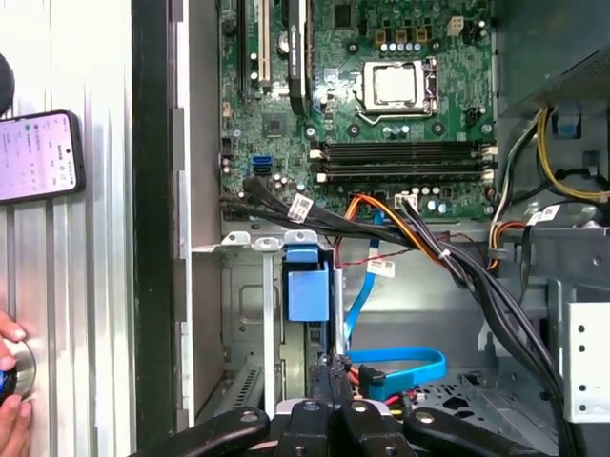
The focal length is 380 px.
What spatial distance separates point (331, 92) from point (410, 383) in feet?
0.838

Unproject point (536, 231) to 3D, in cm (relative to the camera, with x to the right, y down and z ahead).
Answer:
(16.4, -0.1, 26.4)

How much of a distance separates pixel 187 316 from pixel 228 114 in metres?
0.210

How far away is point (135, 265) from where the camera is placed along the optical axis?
0.183 m

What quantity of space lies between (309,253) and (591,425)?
0.191 m

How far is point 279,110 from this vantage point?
0.339m

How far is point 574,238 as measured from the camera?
0.746 feet

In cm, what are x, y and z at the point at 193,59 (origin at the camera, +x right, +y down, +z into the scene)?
(-8.0, -12.7, 27.3)

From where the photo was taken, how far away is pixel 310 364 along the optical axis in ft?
0.663

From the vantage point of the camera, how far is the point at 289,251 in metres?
0.193

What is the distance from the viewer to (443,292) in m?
0.352

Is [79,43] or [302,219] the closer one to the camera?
[302,219]

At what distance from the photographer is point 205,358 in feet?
0.934

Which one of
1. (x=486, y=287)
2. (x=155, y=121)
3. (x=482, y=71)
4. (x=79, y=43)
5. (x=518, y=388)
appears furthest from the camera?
(x=79, y=43)

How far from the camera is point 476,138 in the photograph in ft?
1.090

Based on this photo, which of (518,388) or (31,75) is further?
(31,75)

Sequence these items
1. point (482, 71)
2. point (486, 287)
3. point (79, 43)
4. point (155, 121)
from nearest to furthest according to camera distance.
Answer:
point (155, 121)
point (486, 287)
point (482, 71)
point (79, 43)

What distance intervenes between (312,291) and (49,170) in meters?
0.299

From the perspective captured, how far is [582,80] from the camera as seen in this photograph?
0.864 ft

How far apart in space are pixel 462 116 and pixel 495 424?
0.249 metres

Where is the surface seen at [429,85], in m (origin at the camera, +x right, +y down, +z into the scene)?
(0.111, -0.132, 0.333)

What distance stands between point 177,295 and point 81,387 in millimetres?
261

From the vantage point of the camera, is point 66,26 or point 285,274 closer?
point 285,274
